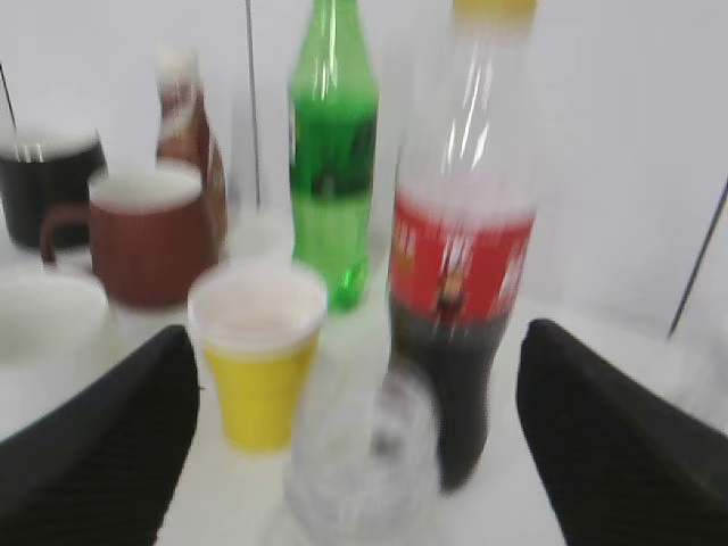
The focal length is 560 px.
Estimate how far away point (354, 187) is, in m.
0.42
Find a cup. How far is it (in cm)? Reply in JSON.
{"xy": [251, 353], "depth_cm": 31.0}
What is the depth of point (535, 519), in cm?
32.1
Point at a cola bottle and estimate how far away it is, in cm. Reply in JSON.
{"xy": [466, 196], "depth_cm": 24.6}
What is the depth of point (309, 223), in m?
0.44
